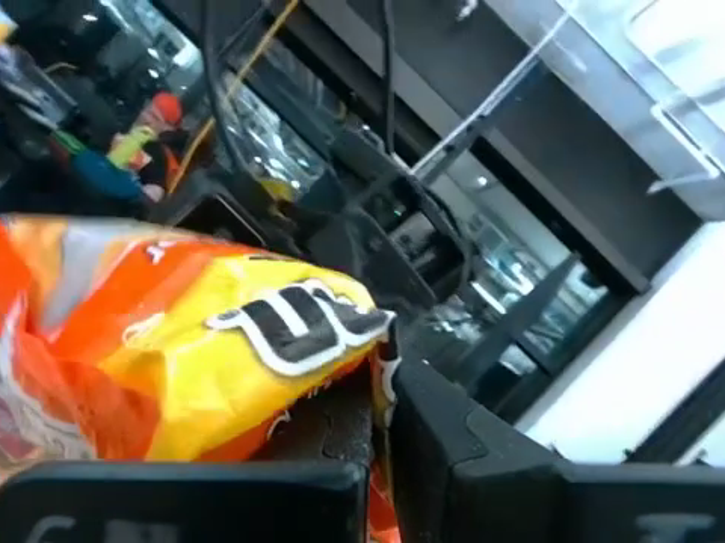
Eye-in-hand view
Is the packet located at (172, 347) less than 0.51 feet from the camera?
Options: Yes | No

Yes

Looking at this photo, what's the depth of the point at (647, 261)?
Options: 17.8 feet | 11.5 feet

11.5 feet

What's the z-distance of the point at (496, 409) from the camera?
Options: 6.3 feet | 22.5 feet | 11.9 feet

11.9 feet

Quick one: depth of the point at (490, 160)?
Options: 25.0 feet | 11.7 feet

11.7 feet

